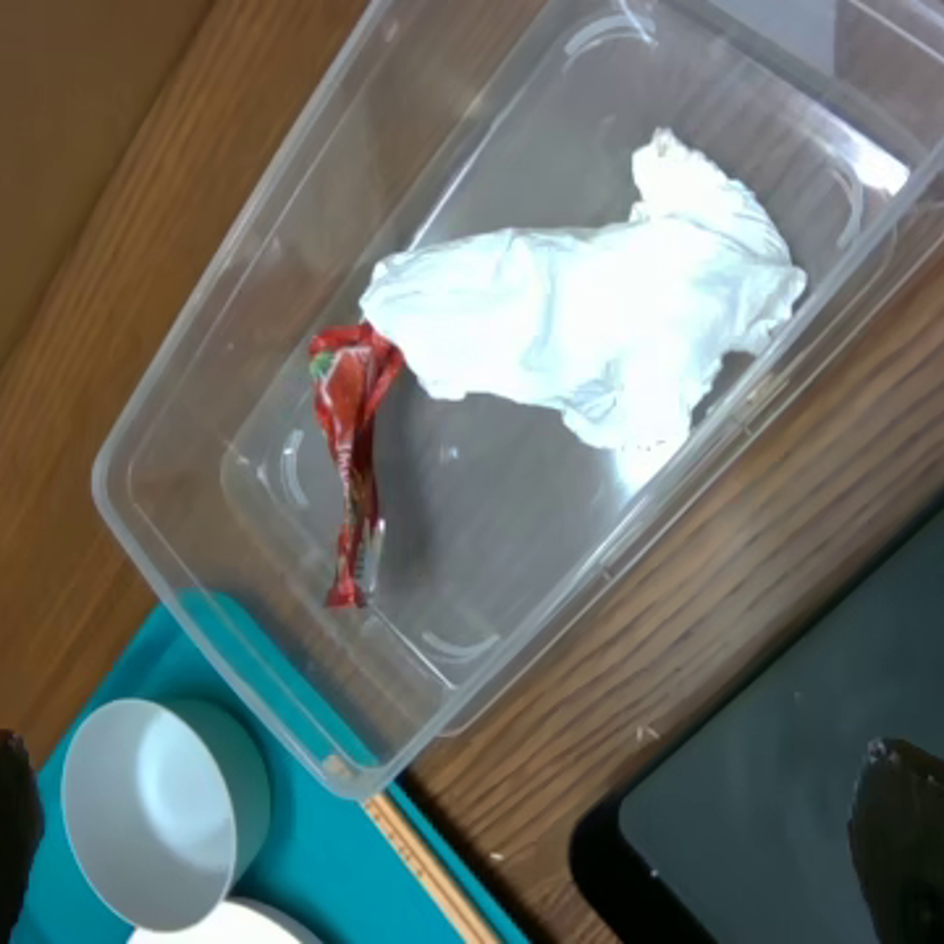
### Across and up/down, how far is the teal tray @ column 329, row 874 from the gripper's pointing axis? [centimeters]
6.0cm to the left, 30.7cm down

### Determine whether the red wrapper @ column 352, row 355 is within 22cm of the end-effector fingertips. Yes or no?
no

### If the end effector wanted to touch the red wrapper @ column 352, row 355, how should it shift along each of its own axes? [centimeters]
4.3cm to the left, 4.6cm down, 31.2cm forward

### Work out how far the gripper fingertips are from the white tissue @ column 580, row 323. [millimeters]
about 265mm

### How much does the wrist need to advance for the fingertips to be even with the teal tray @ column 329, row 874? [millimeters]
about 244mm

